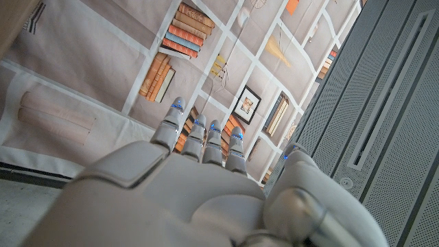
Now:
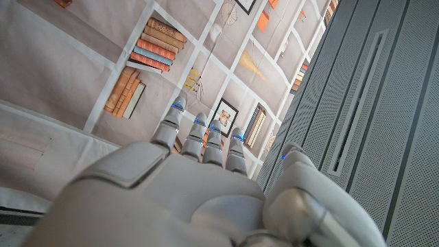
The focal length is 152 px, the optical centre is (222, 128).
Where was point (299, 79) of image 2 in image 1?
[326, 66]
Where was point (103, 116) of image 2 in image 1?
[138, 100]
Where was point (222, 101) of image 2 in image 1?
[246, 88]
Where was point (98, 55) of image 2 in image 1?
[134, 42]
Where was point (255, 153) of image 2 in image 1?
[275, 141]
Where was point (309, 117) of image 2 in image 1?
[331, 108]
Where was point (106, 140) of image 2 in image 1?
[140, 122]
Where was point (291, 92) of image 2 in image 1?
[317, 80]
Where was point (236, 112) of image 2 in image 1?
[259, 99]
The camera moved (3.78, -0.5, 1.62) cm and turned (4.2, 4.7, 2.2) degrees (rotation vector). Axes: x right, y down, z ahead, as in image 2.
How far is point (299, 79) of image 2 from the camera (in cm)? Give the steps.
Same point in image 1: (326, 66)
Lens distortion: small, but non-square pixels can throw off triangulation
Depth ≈ 75.7 cm
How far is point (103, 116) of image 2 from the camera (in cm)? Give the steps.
Same point in image 1: (138, 100)
Lens distortion: small
Corrected for the turn = (138, 100) rotated by (-4.2, -4.7, -2.2) degrees = (121, 114)
Disparity in x = 121 − 103 = 18 px
Pixels from centre = 121 − 222 = -101 px
Depth = (focal length × move right − pixels from centre × move ahead) ÷ disparity = (152 × 3.78 − (-101) × 1.62) ÷ 18 = (574.56 − (-163.62)) ÷ 18 = 738.18 ÷ 18 = 41.0 cm
